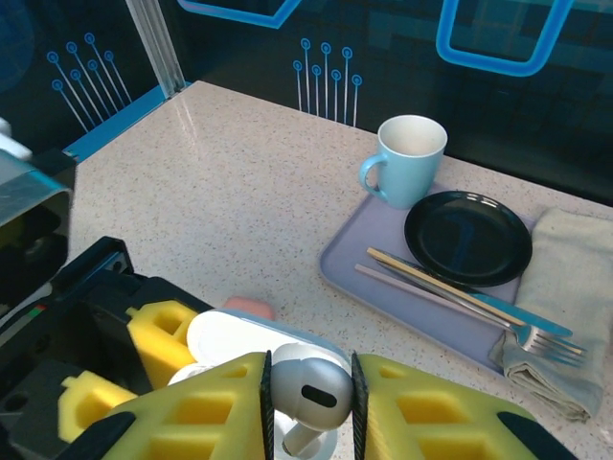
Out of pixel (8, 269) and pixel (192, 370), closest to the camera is pixel (8, 269).
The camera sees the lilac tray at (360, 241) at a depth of 48.6 centimetres.
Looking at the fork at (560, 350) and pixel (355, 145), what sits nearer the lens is the fork at (560, 350).
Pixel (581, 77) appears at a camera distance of 42.7 centimetres.
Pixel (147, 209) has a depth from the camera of 55.6 centimetres.
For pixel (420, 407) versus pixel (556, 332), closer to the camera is pixel (420, 407).
